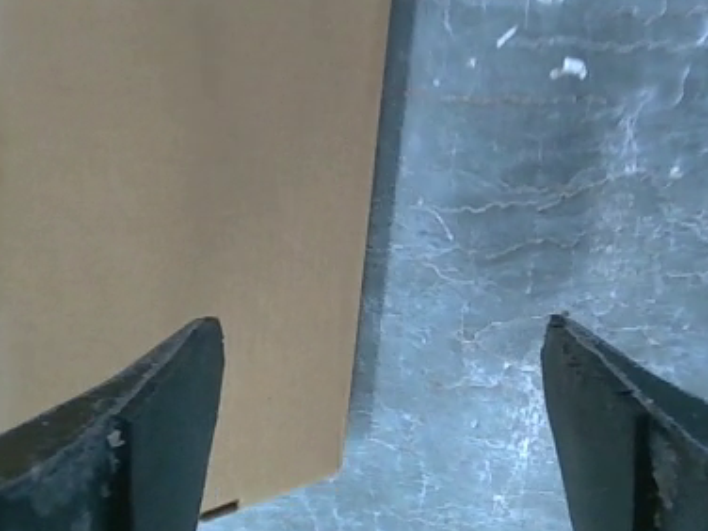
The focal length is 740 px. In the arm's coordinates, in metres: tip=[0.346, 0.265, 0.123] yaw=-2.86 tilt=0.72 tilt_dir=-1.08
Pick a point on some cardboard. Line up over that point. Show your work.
Cardboard: at (200, 189)
Spot straight below the gripper: (437, 246)
Gap right in the picture ≈ -0.055 m
Gap up in the picture ≈ 0.025 m
Picture right, in the arm's axes = (cos(yaw), sin(yaw)) = (cos(-2.86), sin(-2.86)) = (-0.961, -0.278)
Picture up, in the arm's axes = (-sin(yaw), cos(yaw)) = (0.278, -0.961)
Move = gap right * picture right + gap up * picture up = -0.055 * (-0.961, -0.278) + 0.025 * (0.278, -0.961) = (0.060, -0.009) m
Goal = tip + move = (0.346, 0.265) + (0.060, -0.009) = (0.406, 0.256) m
Length of the move = sqrt(0.060^2 + (-0.009)^2) = 0.061 m
Lined up already (within 0.02 m)? 0.061 >= 0.02, so no
